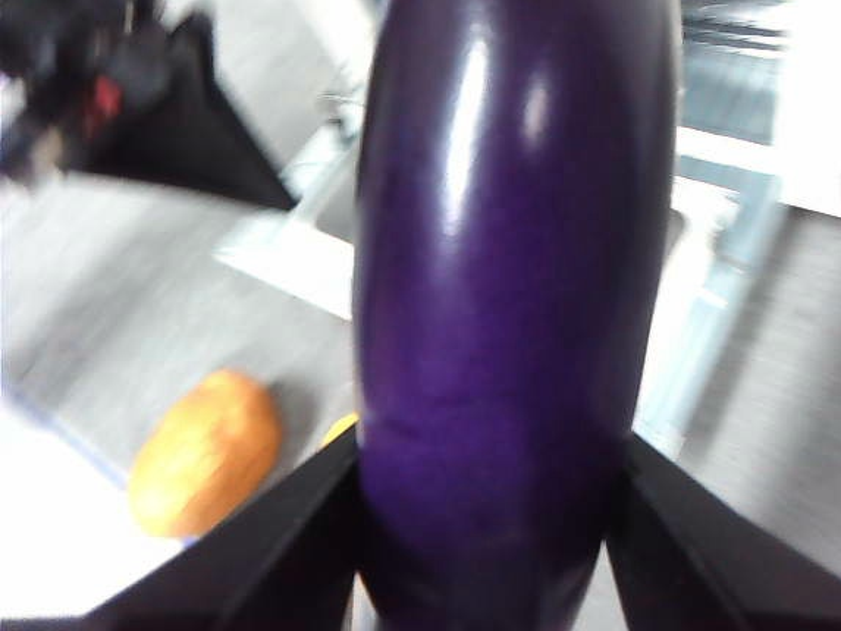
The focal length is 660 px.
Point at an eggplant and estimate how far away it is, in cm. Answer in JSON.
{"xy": [515, 263], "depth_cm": 7.1}
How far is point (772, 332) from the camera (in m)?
0.342
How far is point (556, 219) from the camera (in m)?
0.070
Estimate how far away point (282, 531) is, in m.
0.080
